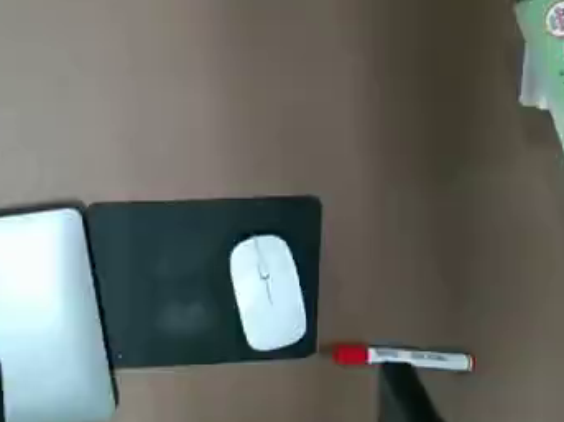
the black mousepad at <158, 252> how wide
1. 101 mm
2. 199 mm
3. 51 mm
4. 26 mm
2.
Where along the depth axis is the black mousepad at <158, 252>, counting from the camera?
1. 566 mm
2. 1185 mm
1.
